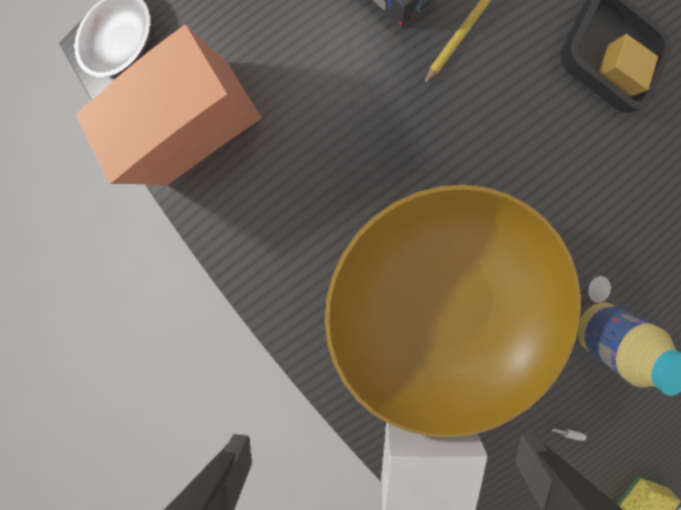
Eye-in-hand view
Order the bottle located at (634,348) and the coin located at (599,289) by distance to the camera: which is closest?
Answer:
Pretty sure it's the bottle.
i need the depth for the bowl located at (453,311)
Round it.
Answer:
Depth: 36 centimetres.
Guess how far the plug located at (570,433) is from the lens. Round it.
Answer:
Close to 36 centimetres.
